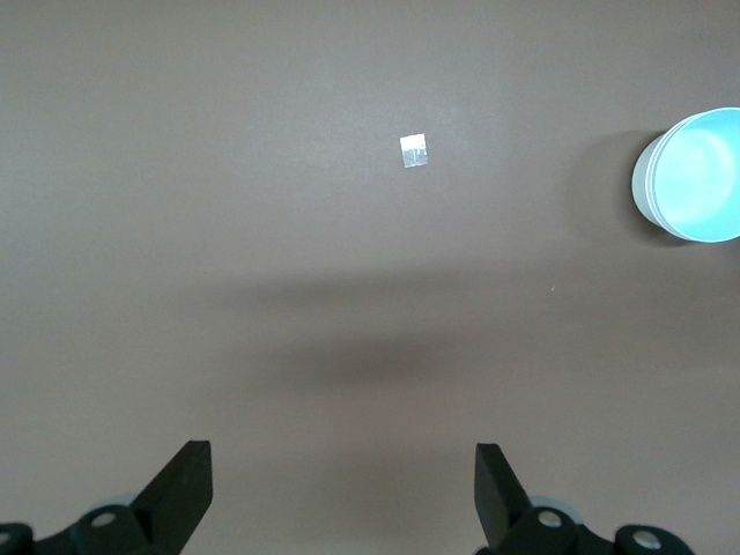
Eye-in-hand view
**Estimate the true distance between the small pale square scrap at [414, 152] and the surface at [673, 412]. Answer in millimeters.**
approx. 420mm

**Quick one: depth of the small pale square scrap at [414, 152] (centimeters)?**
approx. 45cm

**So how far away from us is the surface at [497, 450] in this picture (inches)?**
approx. 6in

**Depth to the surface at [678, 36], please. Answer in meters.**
approx. 0.43m

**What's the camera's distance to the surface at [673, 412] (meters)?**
approx. 0.51m

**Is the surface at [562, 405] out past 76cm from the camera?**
no

